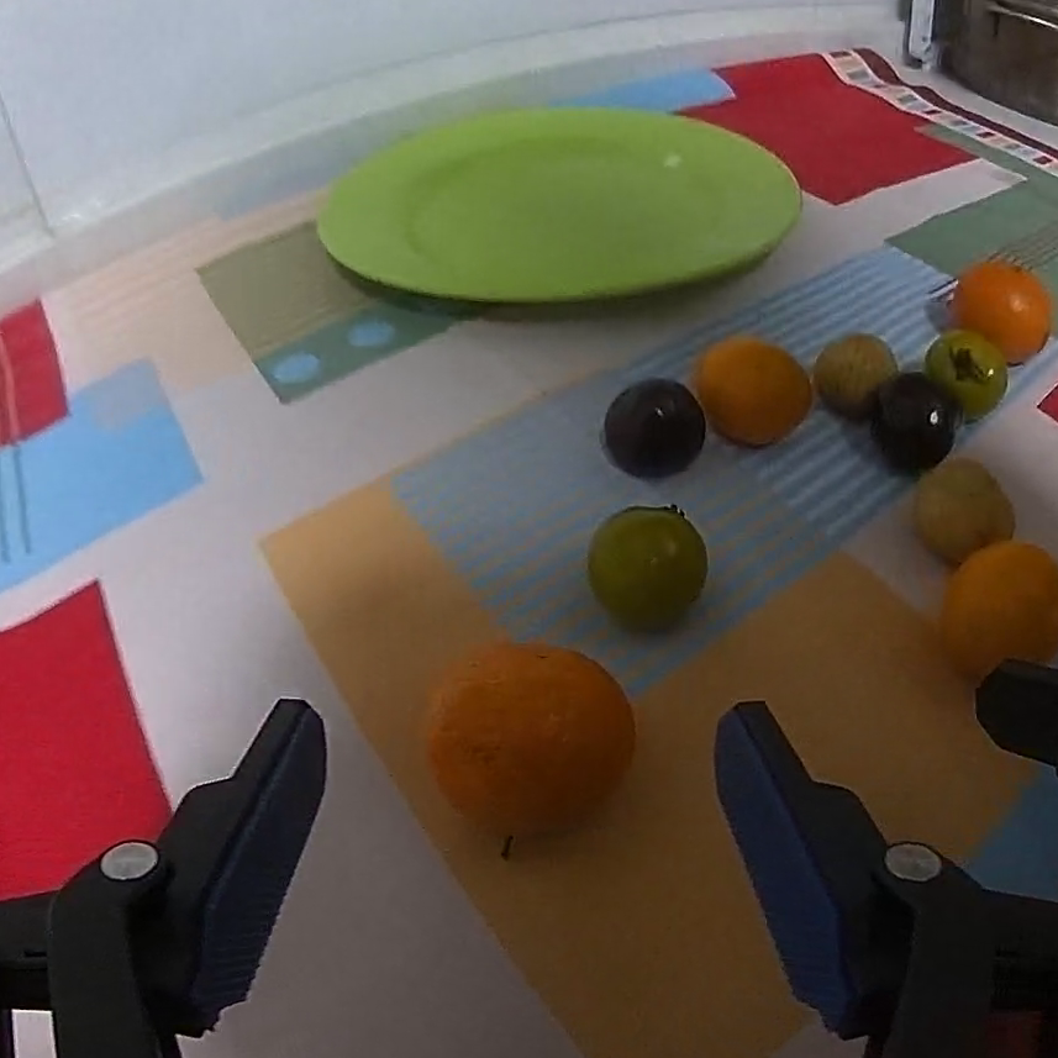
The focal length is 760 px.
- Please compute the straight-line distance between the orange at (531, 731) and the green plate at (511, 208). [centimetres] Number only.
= 27.3
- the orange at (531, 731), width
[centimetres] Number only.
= 3.7
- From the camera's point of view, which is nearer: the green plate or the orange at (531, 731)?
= orange
